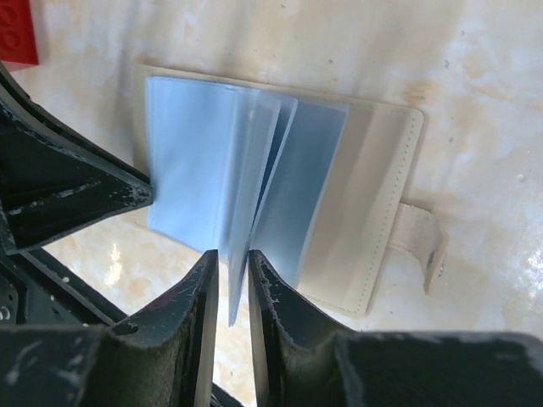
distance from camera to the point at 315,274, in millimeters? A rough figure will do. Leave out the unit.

193

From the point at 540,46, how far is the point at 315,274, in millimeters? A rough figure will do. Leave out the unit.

131

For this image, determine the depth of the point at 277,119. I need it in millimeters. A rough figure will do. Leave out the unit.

183

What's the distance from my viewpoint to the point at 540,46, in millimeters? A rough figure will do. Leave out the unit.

141

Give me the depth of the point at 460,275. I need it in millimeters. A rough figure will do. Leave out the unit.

167

